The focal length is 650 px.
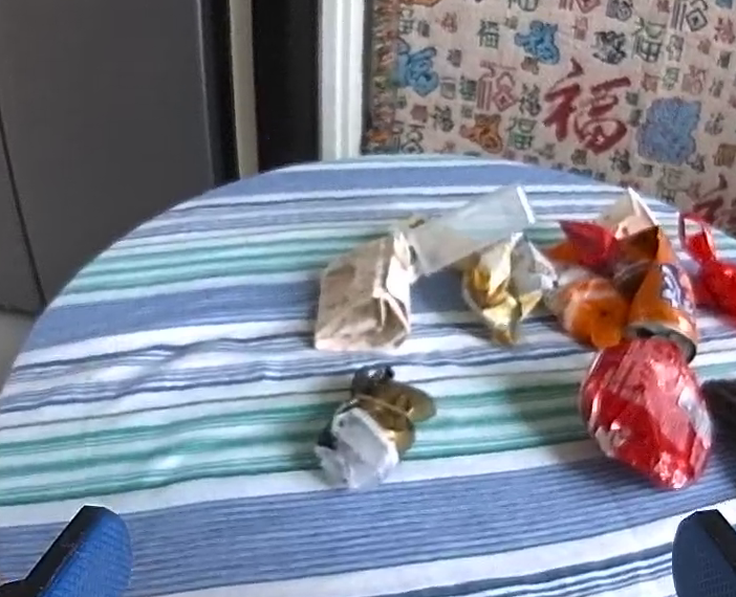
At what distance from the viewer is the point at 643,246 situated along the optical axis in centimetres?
40.8

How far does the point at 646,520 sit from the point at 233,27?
0.706 m

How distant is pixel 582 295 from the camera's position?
411 millimetres

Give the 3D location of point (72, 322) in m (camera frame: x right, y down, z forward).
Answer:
(-0.204, 0.015, 0.416)

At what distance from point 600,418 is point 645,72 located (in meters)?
0.571

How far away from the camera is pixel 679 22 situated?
668mm

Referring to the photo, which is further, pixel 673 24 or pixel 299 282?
pixel 673 24

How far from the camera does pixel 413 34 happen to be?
0.754 m

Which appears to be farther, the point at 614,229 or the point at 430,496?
the point at 614,229

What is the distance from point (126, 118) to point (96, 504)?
0.680 metres

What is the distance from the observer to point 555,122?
30.82 inches

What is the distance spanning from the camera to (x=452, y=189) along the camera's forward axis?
597 millimetres

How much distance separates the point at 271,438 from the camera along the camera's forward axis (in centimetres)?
34.1

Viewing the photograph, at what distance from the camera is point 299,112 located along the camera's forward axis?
78.7cm

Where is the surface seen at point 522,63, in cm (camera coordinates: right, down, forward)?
(18.8, -29.2, 74.9)

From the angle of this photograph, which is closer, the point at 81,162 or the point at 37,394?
the point at 37,394

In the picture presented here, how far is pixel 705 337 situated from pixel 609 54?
441 mm
